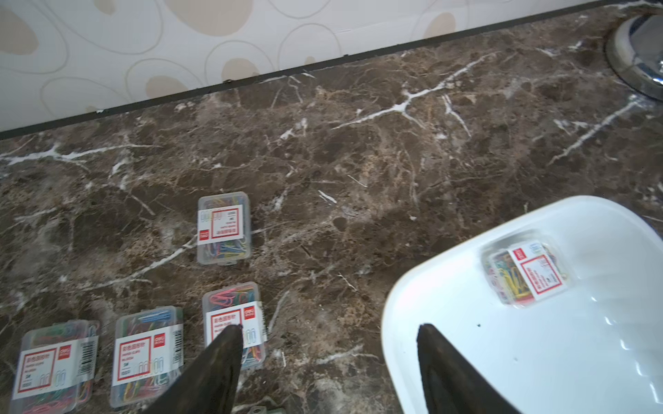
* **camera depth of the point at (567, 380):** 21.6 centimetres
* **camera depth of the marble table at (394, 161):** 29.6 centimetres
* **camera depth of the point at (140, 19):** 27.4 centimetres
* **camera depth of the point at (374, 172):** 29.1 centimetres
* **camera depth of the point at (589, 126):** 31.1 centimetres
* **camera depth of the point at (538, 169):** 29.1 centimetres
